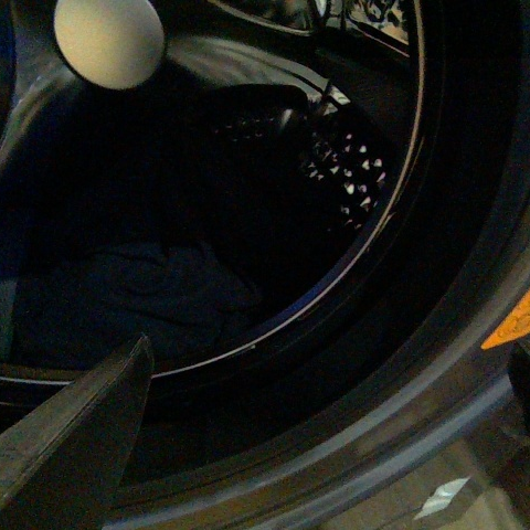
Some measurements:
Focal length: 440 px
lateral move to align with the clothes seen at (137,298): left by 13.2 centimeters
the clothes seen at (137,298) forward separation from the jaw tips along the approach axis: 22.6 centimeters
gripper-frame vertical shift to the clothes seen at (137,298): down by 13.5 centimeters
